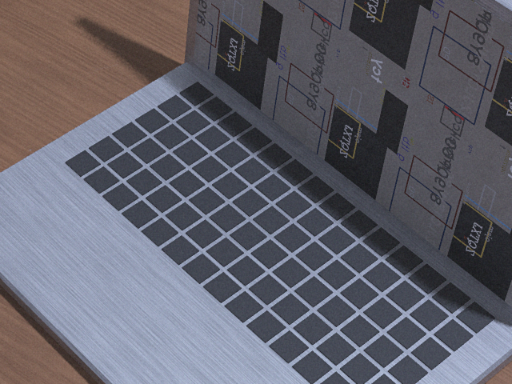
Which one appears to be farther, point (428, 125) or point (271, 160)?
point (271, 160)

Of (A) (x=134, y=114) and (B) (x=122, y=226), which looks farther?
(A) (x=134, y=114)

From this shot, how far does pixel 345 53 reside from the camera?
822 mm

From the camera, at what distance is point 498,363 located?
0.79 metres

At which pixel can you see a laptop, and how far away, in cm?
[285,203], 86.6 cm

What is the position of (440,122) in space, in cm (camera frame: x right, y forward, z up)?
(10.3, 78.6, 3.9)

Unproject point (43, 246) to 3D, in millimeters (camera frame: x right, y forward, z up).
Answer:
(-128, 842, -32)

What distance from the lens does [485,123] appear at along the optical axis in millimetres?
759

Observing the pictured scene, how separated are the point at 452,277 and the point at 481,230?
1.77 inches

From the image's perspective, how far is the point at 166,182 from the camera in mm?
877

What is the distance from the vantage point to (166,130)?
0.91m

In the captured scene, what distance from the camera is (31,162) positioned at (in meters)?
0.89

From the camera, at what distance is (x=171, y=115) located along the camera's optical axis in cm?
91.5

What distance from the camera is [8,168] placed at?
883 millimetres

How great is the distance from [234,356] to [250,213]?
4.19 inches

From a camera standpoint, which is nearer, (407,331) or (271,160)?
(407,331)

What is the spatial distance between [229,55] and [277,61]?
0.05 meters

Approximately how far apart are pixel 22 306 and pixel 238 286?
12.7 centimetres
